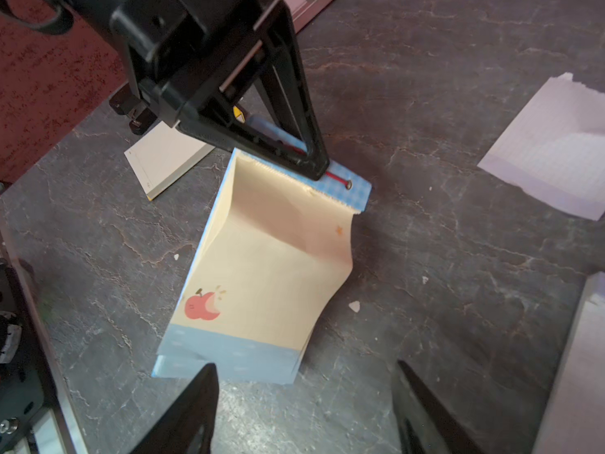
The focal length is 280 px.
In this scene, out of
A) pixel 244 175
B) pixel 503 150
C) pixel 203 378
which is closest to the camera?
pixel 203 378

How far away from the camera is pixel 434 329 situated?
20.8 cm

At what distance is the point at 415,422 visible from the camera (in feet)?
0.253

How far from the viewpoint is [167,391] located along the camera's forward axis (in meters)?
0.241

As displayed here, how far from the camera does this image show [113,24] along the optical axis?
8.2 cm

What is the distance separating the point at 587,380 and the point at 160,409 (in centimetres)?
30.9

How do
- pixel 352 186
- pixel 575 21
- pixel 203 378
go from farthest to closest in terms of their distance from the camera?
pixel 575 21 → pixel 352 186 → pixel 203 378

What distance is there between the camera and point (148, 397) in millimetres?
243

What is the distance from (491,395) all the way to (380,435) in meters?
0.077

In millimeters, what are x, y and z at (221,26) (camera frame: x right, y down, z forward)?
(-30, -69, 101)

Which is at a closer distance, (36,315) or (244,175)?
(244,175)

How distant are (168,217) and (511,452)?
34.9 centimetres

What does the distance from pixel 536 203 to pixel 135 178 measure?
1.419 feet

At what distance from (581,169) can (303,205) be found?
0.752 feet

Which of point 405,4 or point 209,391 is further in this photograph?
point 405,4

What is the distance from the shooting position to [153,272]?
0.964 ft

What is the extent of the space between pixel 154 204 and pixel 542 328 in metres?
0.384

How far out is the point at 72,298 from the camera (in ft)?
1.009

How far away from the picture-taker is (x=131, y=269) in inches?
11.94

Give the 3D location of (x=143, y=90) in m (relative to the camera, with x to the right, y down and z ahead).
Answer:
(-0.070, -0.056, 0.120)

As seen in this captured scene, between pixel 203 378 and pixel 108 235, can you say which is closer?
pixel 203 378

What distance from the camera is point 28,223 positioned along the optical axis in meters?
0.378

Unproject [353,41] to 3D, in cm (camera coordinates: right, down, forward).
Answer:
(6.6, -22.6, 35.8)
